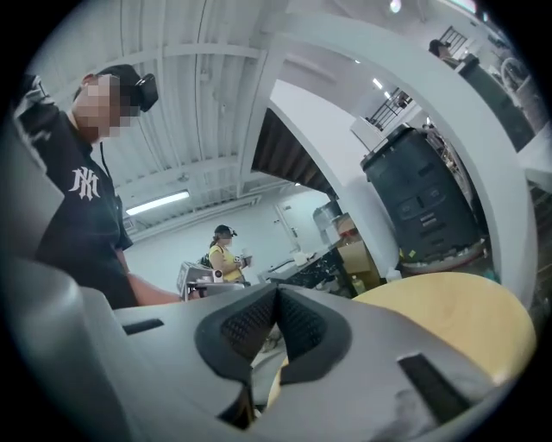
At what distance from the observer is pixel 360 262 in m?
0.911

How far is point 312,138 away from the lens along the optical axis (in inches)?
42.58

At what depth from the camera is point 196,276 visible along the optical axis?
232 millimetres

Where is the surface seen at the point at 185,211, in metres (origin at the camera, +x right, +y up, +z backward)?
(-2.176, 0.141, -2.771)

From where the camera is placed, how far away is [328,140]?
3.857ft

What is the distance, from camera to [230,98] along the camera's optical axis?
121.8cm

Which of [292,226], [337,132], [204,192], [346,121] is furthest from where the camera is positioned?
[292,226]

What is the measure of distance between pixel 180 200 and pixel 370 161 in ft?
10.240

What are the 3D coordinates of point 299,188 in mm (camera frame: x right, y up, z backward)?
(768, 943, -4256)

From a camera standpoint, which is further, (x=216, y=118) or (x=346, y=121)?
(x=346, y=121)

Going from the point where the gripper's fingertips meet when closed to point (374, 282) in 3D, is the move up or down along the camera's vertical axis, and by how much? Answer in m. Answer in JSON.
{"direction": "down", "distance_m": 0.497}

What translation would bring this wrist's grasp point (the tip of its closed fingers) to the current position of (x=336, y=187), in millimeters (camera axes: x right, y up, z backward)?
(489, 287, -874)

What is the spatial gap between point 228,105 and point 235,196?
2.120 m

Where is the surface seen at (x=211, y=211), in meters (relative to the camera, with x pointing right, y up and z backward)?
(-1.516, 0.117, -2.873)

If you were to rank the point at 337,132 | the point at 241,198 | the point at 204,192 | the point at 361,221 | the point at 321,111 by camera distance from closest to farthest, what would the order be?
the point at 361,221 < the point at 337,132 < the point at 321,111 < the point at 204,192 < the point at 241,198

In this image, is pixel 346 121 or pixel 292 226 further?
pixel 292 226

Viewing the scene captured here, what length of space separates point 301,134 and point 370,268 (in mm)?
1295

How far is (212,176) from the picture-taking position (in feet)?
7.490

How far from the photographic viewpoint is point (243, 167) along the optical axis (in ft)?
7.176

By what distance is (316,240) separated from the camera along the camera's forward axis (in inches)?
151.16

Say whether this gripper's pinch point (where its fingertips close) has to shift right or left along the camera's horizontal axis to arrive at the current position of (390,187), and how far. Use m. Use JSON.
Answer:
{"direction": "right", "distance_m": 0.794}

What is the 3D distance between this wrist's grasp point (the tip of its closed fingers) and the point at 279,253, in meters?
3.368

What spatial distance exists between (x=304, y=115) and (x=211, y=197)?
8.328ft

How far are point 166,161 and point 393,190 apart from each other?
2.674 meters

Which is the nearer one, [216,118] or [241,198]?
[216,118]

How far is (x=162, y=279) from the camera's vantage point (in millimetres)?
2188

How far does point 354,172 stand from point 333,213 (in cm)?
101.2
